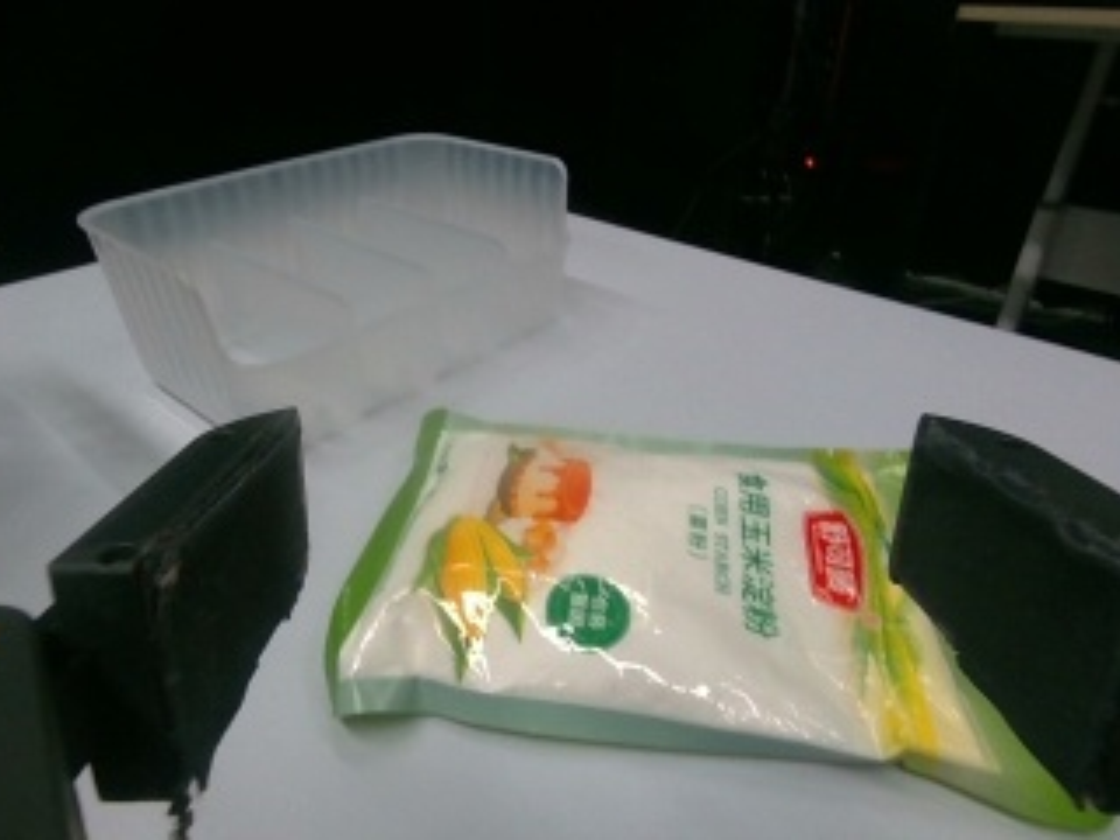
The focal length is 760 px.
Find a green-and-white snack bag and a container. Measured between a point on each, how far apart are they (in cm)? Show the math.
Green-and-white snack bag: at (621, 589), depth ≈ 23.9 cm
Container: at (435, 285), depth ≈ 37.8 cm
Gap in the image plane ≈ 14.1 cm
Depth gap = 37.8 - 23.9 = 13.9 cm
Distance = √(gap in the image plane² + depth gap²) = √(14.1² + 13.9²) = 19.8 cm
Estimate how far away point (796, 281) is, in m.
0.524
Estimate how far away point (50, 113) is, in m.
0.872
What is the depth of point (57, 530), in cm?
31.0
